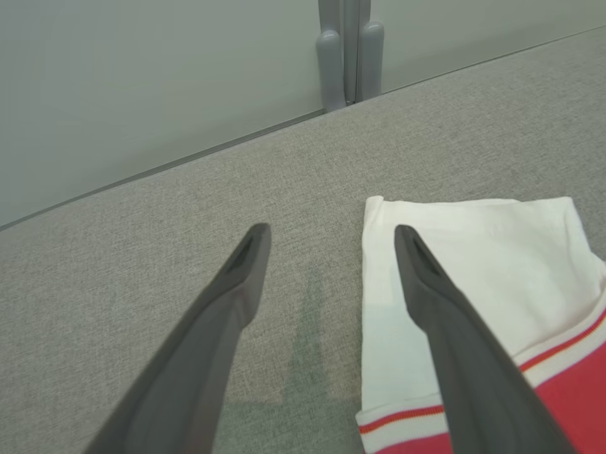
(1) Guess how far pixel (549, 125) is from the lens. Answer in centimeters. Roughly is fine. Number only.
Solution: 21
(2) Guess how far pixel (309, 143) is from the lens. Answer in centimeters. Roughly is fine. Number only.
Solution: 24
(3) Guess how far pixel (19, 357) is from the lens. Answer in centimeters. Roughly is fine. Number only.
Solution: 19
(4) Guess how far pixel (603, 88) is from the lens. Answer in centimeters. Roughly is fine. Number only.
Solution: 22
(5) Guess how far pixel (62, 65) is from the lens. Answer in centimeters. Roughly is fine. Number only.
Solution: 38
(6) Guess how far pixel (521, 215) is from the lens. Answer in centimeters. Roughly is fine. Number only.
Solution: 17
